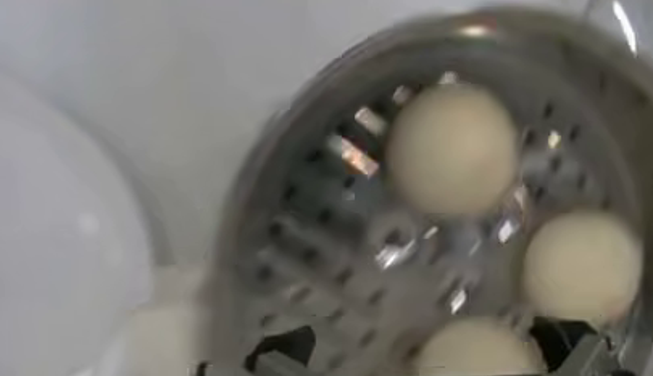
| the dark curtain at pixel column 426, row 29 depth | dark curtain not found |
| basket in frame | true |
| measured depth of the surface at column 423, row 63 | 30.6 cm |
